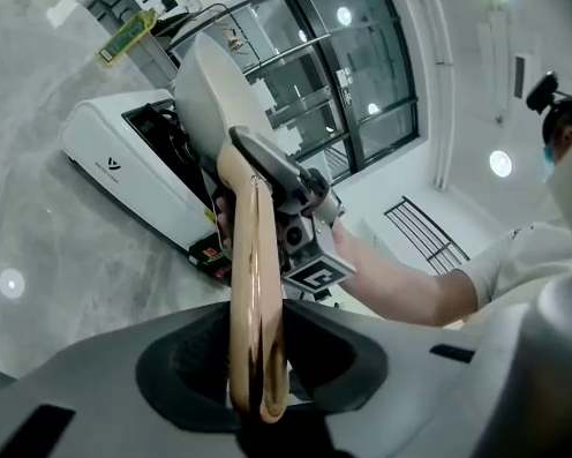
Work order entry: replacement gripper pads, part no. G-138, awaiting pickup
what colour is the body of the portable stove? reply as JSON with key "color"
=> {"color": "white"}
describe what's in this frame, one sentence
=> A gripper holds a pan by its handle near a portable stove, while a person's arm reaches in with another device in a room with large windows.
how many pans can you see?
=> just one
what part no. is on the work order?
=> G-138
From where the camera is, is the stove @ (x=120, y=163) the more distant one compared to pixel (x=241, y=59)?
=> nope
